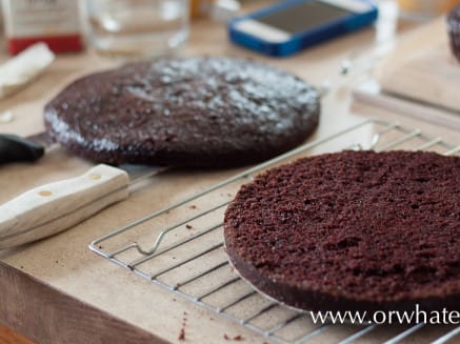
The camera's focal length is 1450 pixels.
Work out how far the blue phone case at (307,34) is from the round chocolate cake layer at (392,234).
Just about 0.343m.

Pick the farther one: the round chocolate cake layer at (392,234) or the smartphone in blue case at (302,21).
The smartphone in blue case is further away.

